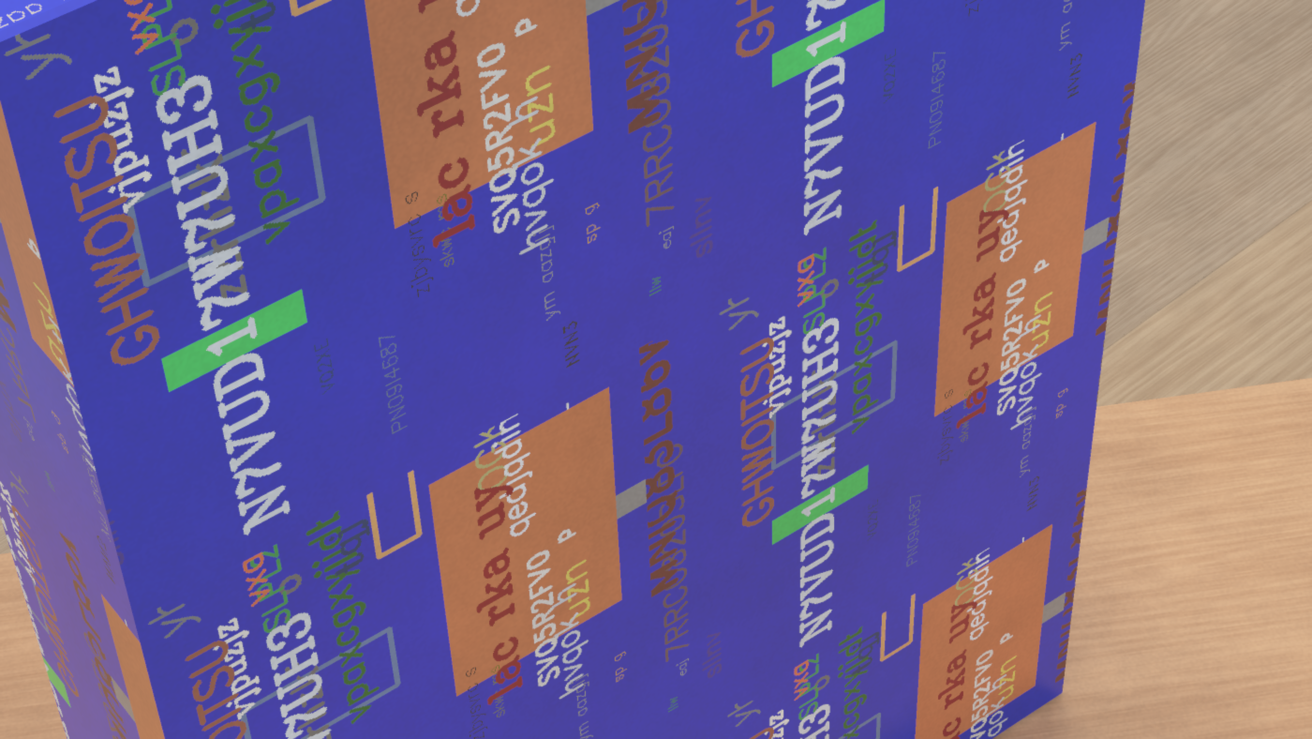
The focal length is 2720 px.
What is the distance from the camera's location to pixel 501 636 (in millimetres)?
433

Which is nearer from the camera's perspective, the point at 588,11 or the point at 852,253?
the point at 588,11

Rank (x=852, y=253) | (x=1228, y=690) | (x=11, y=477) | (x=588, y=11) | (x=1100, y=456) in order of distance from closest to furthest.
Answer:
1. (x=588, y=11)
2. (x=11, y=477)
3. (x=852, y=253)
4. (x=1228, y=690)
5. (x=1100, y=456)

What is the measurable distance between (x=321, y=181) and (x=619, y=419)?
0.085m

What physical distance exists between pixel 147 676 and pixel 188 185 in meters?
0.084

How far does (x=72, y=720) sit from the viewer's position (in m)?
0.450

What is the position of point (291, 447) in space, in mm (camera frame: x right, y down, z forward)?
(-50, 11, 377)

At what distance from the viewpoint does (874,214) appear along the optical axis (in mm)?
430

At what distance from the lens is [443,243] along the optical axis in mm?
372

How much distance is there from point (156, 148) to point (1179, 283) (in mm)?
1820

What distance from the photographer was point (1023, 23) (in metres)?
0.425

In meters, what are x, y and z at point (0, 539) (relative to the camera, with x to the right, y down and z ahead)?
(-0.468, 0.121, 1.939)

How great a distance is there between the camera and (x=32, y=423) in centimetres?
37.4

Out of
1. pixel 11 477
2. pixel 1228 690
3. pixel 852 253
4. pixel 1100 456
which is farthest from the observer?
pixel 1100 456

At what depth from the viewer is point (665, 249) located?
40.3 centimetres

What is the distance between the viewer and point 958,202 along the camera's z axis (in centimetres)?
44.2

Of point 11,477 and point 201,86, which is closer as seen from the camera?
point 201,86

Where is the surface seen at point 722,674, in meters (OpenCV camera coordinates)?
(0.012, 0.054, 0.481)

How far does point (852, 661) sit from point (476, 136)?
0.178m

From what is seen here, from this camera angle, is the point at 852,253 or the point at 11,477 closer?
the point at 11,477

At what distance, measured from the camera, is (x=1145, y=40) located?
90.63 inches

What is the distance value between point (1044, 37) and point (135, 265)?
161mm

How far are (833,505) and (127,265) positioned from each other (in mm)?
169
